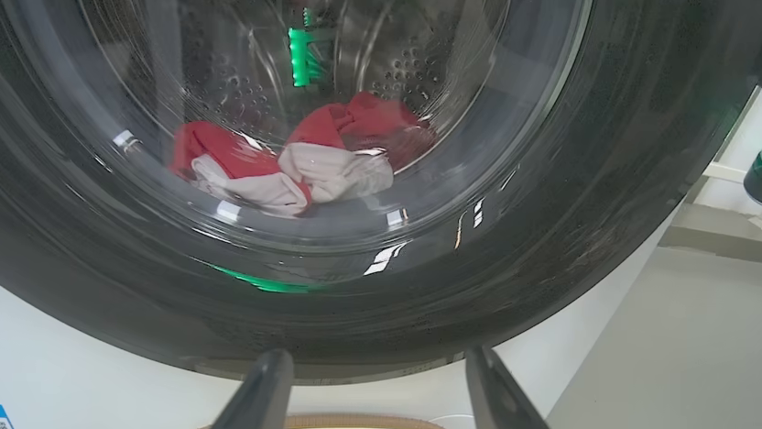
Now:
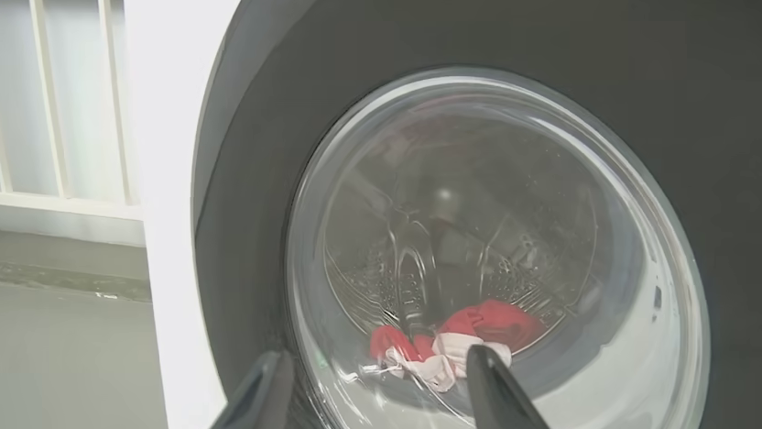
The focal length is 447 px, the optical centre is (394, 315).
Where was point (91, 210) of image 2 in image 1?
out of view
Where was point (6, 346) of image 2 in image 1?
out of view
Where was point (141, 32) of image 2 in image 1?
out of view
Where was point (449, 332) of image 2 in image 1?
[302, 141]
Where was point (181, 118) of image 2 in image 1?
out of view
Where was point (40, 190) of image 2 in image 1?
out of view
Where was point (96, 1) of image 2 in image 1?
out of view
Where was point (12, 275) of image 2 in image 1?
out of view
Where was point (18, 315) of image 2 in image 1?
out of view
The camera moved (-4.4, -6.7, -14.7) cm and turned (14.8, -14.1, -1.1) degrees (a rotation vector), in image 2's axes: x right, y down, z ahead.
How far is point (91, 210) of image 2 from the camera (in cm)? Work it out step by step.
In image 1: out of view, so can't triangulate
Depth ~ 128.1 cm
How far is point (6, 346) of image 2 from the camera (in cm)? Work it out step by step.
In image 1: out of view, so can't triangulate
Depth ~ 103.9 cm
